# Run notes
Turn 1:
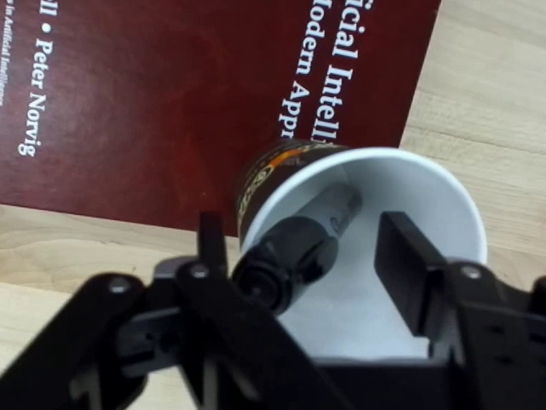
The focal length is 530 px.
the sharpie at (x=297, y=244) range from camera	6.7 inches
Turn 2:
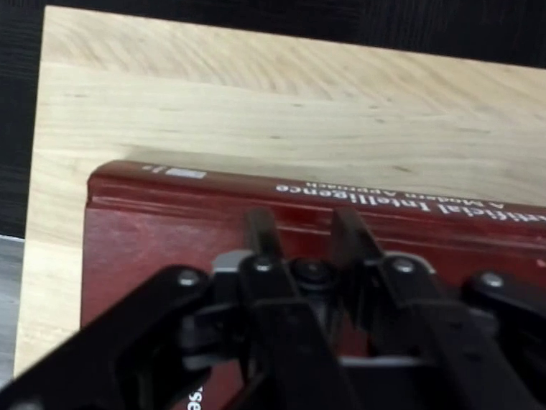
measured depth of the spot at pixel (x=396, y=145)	9.2 inches
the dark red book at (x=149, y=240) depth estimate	8.0 inches
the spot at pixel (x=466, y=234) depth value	8.0 inches
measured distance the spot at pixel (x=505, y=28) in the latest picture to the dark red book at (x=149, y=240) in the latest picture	40.1 inches
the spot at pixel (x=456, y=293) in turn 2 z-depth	5.2 inches
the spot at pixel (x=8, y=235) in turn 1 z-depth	11.7 inches
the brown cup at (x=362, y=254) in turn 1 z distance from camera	10.1 inches
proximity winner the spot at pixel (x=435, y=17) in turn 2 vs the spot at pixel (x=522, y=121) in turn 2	The spot at pixel (x=522, y=121) in turn 2
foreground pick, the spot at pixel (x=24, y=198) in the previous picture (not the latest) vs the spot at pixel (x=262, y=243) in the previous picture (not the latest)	The spot at pixel (x=262, y=243) in the previous picture (not the latest)
